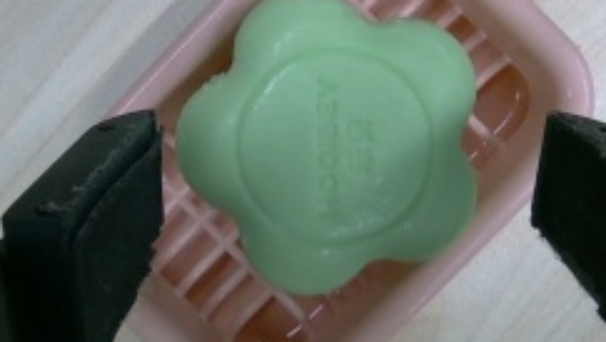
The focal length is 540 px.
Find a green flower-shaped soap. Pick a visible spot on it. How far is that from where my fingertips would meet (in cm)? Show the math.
Where the fingertips would meet: at (351, 141), depth ≈ 11.2 cm
Green flower-shaped soap: at (317, 133), depth ≈ 10.6 cm
Forward = object depth − fingertip depth = 10.6 − 11.2 = -0.6 cm
Right of the fingertips ≈ -0.7 cm
Down from the fingertips ≈ -0.2 cm
Straight-line distance = √(forward² + right² + down²) = √((-0.6)² + (-0.7)² + (-0.2)²) = 0.9 cm
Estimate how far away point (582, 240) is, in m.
0.09
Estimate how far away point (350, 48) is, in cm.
10.7
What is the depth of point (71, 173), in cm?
7.4
